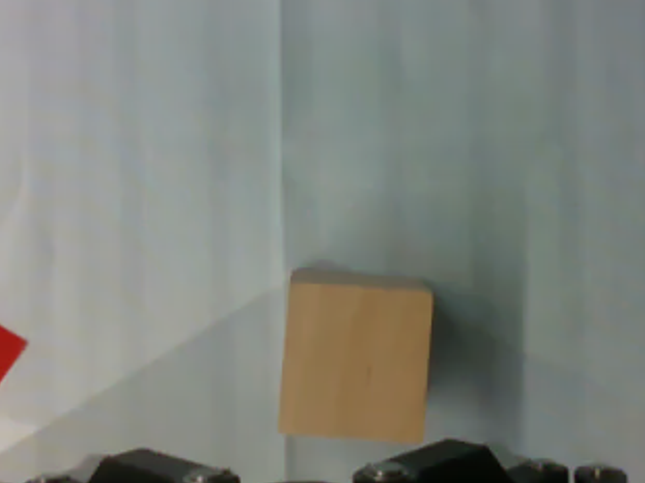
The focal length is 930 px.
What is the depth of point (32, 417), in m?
0.423
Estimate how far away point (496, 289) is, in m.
0.427
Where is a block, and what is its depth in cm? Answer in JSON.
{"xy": [359, 316], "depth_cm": 36.9}
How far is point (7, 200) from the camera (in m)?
0.423
